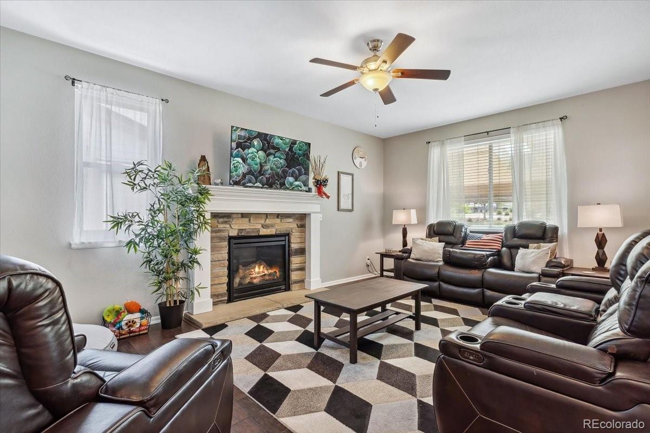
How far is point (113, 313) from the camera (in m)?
2.797
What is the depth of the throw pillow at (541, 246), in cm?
362.0
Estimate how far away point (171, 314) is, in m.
2.988
